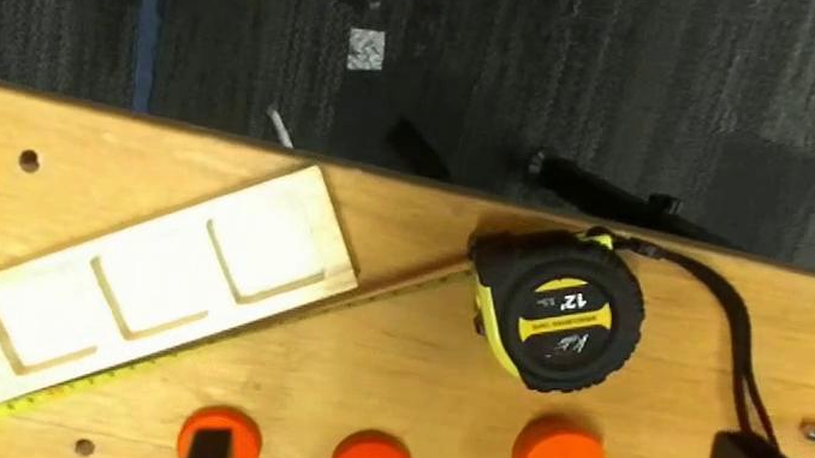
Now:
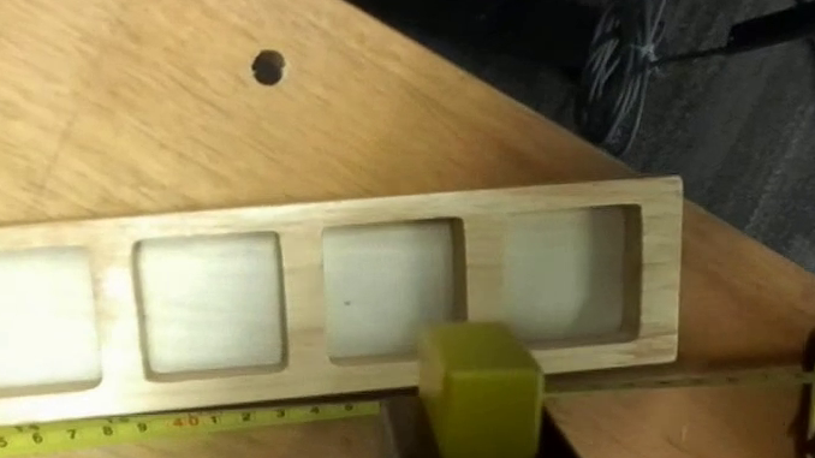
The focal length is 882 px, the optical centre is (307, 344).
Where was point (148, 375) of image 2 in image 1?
[17, 371]
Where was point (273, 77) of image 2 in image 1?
[34, 166]
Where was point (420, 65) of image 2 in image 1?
[127, 132]
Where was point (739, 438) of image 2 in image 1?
[437, 322]
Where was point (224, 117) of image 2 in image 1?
[12, 200]
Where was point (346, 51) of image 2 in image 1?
[74, 137]
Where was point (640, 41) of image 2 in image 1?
out of view
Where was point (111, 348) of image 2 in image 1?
out of view
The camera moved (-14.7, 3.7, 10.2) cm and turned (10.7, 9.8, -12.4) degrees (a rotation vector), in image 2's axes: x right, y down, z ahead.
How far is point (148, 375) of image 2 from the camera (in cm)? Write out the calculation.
In image 1: (17, 371)
Lens distortion: small
Corrected for the turn = (17, 371) rotated by (-10.7, -9.8, 12.4) degrees = (-186, 459)
Disparity in x = -186 - 148 = -334 px
Pixels from centre = -186 - 307 = -493 px
Depth = (focal length * move right - pixels from centre * move ahead) / disparity = (882 * (-14.7) - (-493) * 10.2) / (-334) = (-12965.4 - (-5028.6)) / (-334) = -7936.8 / (-334) = 23.8 cm
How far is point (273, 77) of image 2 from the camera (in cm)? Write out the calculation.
In image 1: (34, 166)
Lens distortion: small
Corrected for the turn = (34, 166) rotated by (-10.7, -9.8, 12.4) degrees = (-102, 253)
Disparity in x = -102 - 273 = -375 px
Pixels from centre = -102 - 307 = -409 px
Depth = (focal length * move right - pixels from centre * move ahead) / disparity = (882 * (-14.7) - (-409) * 10.2) / (-375) = (-12965.4 - (-4171.8)) / (-375) = -8793.6 / (-375) = 23.4 cm
